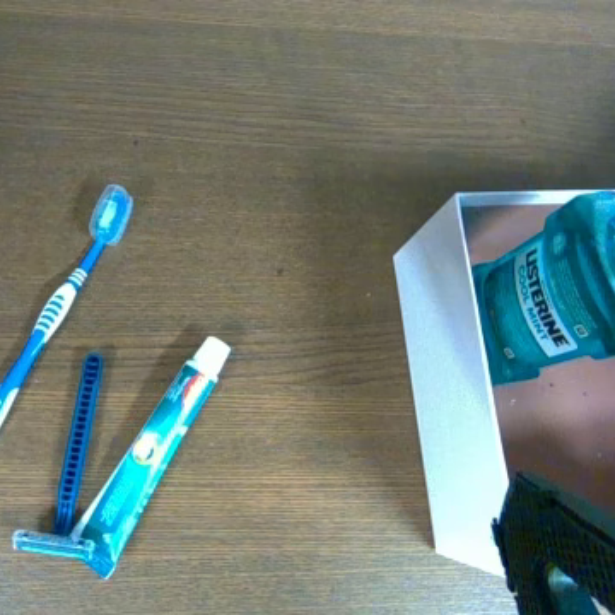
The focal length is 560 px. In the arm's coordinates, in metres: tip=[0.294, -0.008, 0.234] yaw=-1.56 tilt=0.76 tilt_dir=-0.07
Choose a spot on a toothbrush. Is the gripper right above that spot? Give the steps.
Toothbrush: pixel (111, 212)
Spot straight below the gripper: (205, 486)
Error right in the picture ≈ -0.062 m
Error up in the picture ≈ 0.164 m
Picture right, in the arm's axes = (cos(yaw), sin(yaw)) = (cos(-1.56), sin(-1.56)) = (0.011, -1.000)
Picture up, in the arm's axes = (-sin(yaw), cos(yaw)) = (1.000, 0.011)
Move = error right × picture right + error up × picture up = -0.062 × (0.011, -1.000) + 0.164 × (1.000, 0.011) = (0.163, 0.064) m
Target = tip + move = (0.294, -0.008) + (0.163, 0.064) = (0.457, 0.056) m
Distance to move = √(0.163² + 0.064²) = 0.175 m
Lined up (within 0.02 m)? 0.175 ≥ 0.02, so no
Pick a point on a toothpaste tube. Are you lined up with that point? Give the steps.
Toothpaste tube: pixel (96, 540)
Spot straight below the gripper: (205, 486)
Error right in the picture ≈ -0.059 m
Error up in the picture ≈ -0.028 m
Picture right, in the arm's axes = (cos(yaw), sin(yaw)) = (cos(-1.56), sin(-1.56)) = (0.011, -1.000)
Picture up, in the arm's axes = (-sin(yaw), cos(yaw)) = (1.000, 0.011)
Move = error right × picture right + error up × picture up = -0.059 × (0.011, -1.000) + (-0.028) × (1.000, 0.011) = (-0.029, 0.059) m
Target = tip + move = (0.294, -0.008) + (-0.029, 0.059) = (0.265, 0.051) m
Distance to move = √((-0.029)² + 0.059²) = 0.066 m
Lined up (within 0.02 m)? 0.066 ≥ 0.02, so no
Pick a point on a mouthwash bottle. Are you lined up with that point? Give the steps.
Mouthwash bottle: pixel (574, 292)
Spot straight below the gripper: (205, 486)
Error right in the picture ≈ 0.163 m
Error up in the picture ≈ 0.085 m
Picture right, in the arm's axes = (cos(yaw), sin(yaw)) = (cos(-1.56), sin(-1.56)) = (0.011, -1.000)
Picture up, in the arm's axes = (-sin(yaw), cos(yaw)) = (1.000, 0.011)
Move = error right × picture right + error up × picture up = 0.163 × (0.011, -1.000) + 0.085 × (1.000, 0.011) = (0.087, -0.162) m
Target = tip + move = (0.294, -0.008) + (0.087, -0.162) = (0.381, -0.170) m
Distance to move = √(0.087² + (-0.162)²) = 0.184 m
Lined up (within 0.02 m)? 0.184 ≥ 0.02, so no
